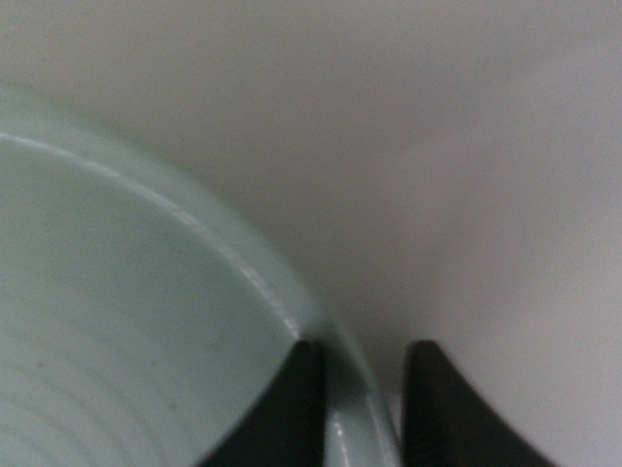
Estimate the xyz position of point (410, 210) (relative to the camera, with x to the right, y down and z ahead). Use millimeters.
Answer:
(21, -5, 123)

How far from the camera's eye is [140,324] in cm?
12.5

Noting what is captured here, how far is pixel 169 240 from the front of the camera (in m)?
0.122

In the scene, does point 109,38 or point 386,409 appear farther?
point 386,409

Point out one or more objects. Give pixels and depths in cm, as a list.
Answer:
- mint bowl (71, 299): 12.4 cm

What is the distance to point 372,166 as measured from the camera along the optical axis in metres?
0.121

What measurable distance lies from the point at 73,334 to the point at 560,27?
117 millimetres

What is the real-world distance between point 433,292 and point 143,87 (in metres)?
0.074

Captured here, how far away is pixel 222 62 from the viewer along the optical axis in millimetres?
115

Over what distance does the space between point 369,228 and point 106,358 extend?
6.2 cm

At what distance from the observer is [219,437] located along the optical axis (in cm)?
8.1

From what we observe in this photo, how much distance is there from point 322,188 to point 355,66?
1.00 inches

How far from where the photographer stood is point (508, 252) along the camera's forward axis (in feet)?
0.415

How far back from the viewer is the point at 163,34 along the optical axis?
0.371 ft

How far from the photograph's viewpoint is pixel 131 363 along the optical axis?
12.6 centimetres

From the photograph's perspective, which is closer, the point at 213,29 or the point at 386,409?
the point at 213,29

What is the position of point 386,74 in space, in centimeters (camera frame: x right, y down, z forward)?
(1.5, -3.1, 11.6)
